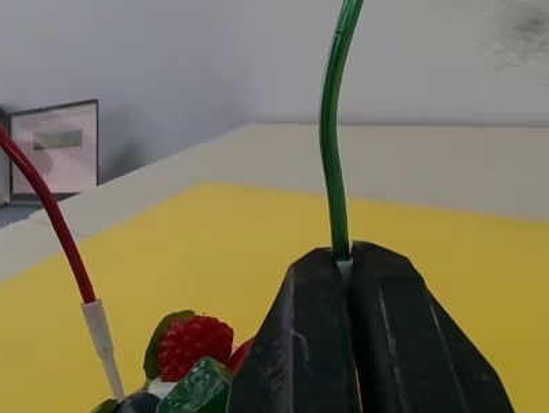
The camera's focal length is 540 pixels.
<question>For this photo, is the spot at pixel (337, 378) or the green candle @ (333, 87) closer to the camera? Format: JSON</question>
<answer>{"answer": "spot at pixel (337, 378)"}</answer>
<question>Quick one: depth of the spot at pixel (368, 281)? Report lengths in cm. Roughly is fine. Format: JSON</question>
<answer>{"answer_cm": 8}</answer>
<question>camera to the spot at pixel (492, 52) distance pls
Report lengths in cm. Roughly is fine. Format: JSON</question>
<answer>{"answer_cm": 60}</answer>
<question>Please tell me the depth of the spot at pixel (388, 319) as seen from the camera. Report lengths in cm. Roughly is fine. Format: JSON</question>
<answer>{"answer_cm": 7}</answer>
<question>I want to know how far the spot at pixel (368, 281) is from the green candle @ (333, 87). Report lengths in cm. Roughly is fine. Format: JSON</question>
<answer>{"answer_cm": 4}</answer>
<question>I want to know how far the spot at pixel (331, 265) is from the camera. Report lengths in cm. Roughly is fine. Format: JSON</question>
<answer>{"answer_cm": 9}</answer>
